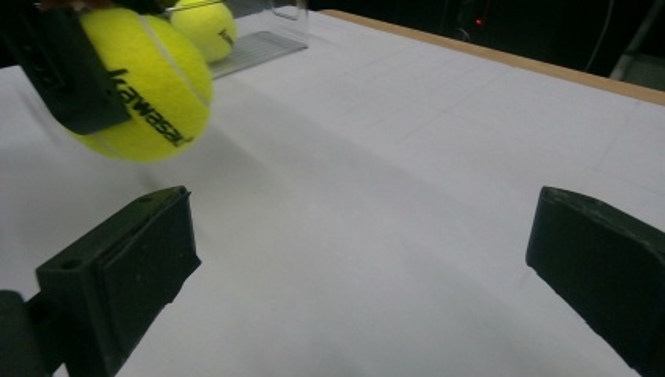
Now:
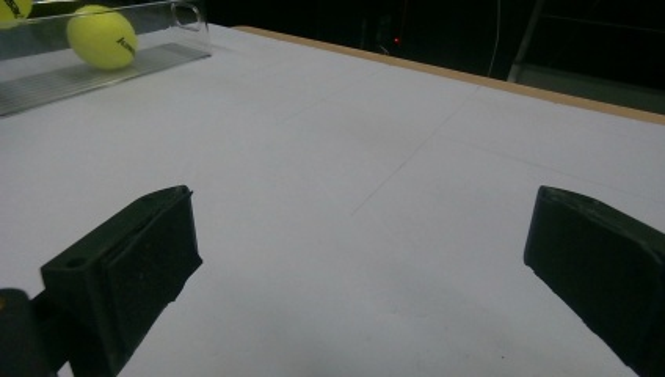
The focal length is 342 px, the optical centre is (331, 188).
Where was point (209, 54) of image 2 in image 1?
[306, 45]
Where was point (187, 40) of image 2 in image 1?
[282, 28]
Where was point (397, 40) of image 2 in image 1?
[479, 21]
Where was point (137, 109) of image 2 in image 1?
[238, 112]
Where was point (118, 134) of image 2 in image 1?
[222, 144]
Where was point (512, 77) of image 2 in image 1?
[618, 72]
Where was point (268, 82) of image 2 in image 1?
[376, 84]
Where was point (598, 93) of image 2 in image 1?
out of view
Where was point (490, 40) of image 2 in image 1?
[596, 25]
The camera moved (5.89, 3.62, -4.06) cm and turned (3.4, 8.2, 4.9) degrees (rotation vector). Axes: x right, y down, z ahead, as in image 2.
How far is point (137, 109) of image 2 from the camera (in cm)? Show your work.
Same point in image 1: (238, 112)
Lens distortion: small
Without the rotation = (238, 112) rotated by (-3.4, -8.2, -4.9) degrees = (179, 140)
Shift in x = 179 - 137 = 42 px
Pixels from centre = 179 - 331 = -152 px
Depth = (focal length · move right - pixels from centre · move ahead) / shift = (342 · 5.89 - (-152) · (-4.06)) / 42 = (2014.38 - 617.12) / 42 = 1397.26 / 42 = 33.3 cm
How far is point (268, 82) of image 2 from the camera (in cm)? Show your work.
Same point in image 1: (376, 84)
Lens distortion: small
Without the rotation = (376, 84) rotated by (-3.4, -8.2, -4.9) degrees = (319, 105)
Shift in x = 319 - 268 = 51 px
Pixels from centre = 319 - 331 = -12 px
Depth = (focal length · move right - pixels from centre · move ahead) / shift = (342 · 5.89 - (-12) · (-4.06)) / 51 = (2014.38 - 48.72) / 51 = 1965.66 / 51 = 38.5 cm
